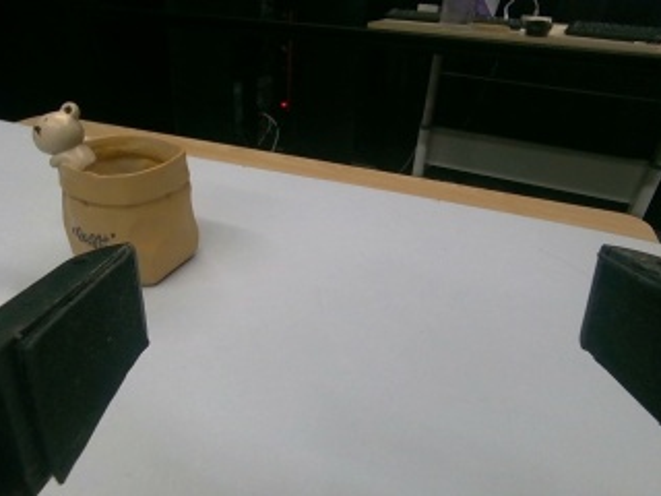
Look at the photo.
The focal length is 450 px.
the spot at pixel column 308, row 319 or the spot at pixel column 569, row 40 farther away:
the spot at pixel column 569, row 40
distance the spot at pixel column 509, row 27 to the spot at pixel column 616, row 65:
13.9 inches
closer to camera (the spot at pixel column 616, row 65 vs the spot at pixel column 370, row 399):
the spot at pixel column 370, row 399
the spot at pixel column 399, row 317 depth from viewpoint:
10.6 inches
